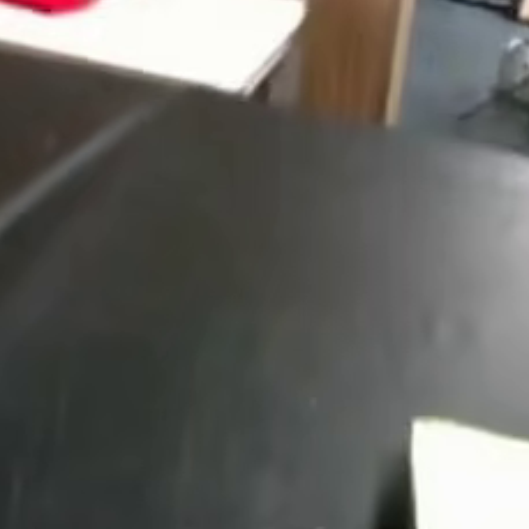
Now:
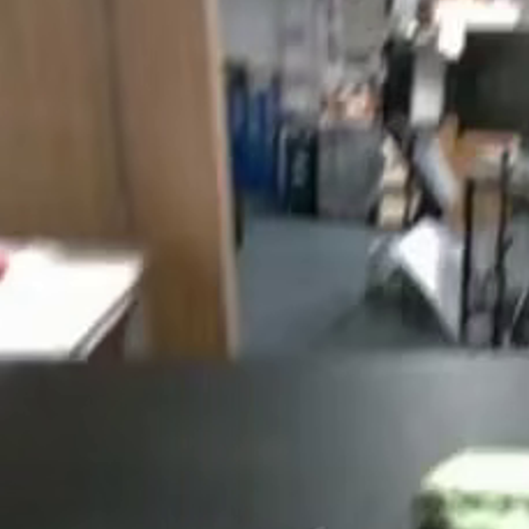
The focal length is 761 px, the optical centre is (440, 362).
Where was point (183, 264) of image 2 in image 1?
[346, 11]
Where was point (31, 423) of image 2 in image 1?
[209, 164]
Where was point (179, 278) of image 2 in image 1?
[337, 27]
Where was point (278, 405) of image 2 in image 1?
[485, 205]
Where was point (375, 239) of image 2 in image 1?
[516, 33]
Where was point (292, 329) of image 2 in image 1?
[413, 113]
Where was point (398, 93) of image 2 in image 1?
out of view
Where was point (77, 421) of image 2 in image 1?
[261, 173]
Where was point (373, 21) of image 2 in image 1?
out of view
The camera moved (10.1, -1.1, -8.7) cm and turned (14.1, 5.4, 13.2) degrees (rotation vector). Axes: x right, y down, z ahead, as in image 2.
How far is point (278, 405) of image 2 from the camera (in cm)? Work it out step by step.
Match in image 1: (485, 205)
Lens distortion: small
Without the rotation = (485, 205) rotated by (-14.1, -5.4, -13.2) degrees = (398, 395)
Disparity in x = 398 − 278 = 120 px
Pixels from centre = 398 − 440 = -42 px
Depth = (focal length × move right − pixels from centre × move ahead) ÷ disparity = (761 × 10.1 − (-42) × (-8.7)) ÷ 120 = (7686.1 − 365.4) ÷ 120 = 7320.7 ÷ 120 = 61.0 cm
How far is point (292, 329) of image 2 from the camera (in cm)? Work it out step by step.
Match in image 1: (413, 113)
Lens distortion: small
Without the rotation = (413, 113) rotated by (-14.1, -5.4, -13.2) degrees = (311, 326)
Disparity in x = 311 − 292 = 19 px
Pixels from centre = 311 − 440 = -129 px
Depth = (focal length × move right − pixels from centre × move ahead) ÷ disparity = (761 × 10.1 − (-129) × (-8.7)) ÷ 19 = (7686.1 − 1122.3) ÷ 19 = 6563.8 ÷ 19 = 345.5 cm
